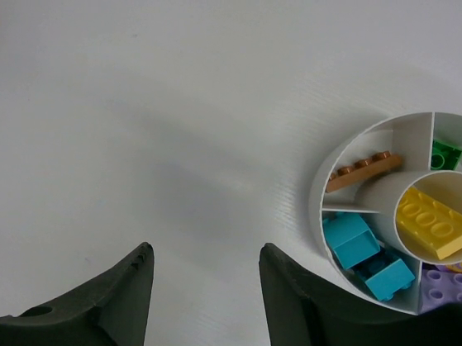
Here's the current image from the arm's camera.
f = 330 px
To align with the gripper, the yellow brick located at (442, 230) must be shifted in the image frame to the left.
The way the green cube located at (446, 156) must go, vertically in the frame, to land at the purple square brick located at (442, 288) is down.
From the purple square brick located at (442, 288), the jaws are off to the left as seen in the photo.
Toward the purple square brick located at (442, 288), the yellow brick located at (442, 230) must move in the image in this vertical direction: down.
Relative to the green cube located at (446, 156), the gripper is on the left.
